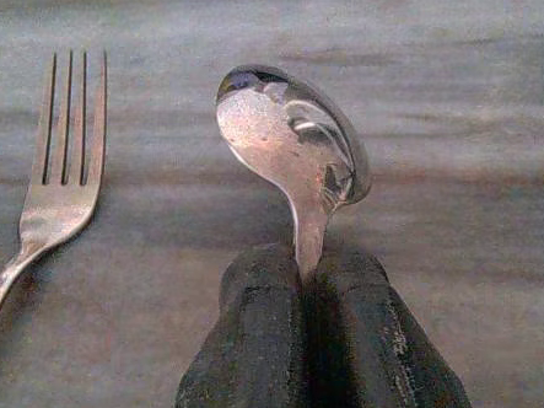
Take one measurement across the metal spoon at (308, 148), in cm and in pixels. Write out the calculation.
Physical size ~ 2.6 cm
Edge pixels: (262, 176), (350, 124)
Size in pixels = sqrt((350 - 262)**2 + (176 - 124)**2) = 102 px
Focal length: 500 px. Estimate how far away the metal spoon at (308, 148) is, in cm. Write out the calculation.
Depth = focal length * physical size / size in pixels = 500 * 2.6 / 102 = 12.7 cm
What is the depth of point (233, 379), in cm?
6.1
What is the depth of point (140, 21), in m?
0.20
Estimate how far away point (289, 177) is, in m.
0.12
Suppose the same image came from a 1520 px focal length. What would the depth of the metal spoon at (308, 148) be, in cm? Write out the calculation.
Depth = focal length * physical size / size in pixels = 1520 * 2.6 / 102 = 38.7 cm
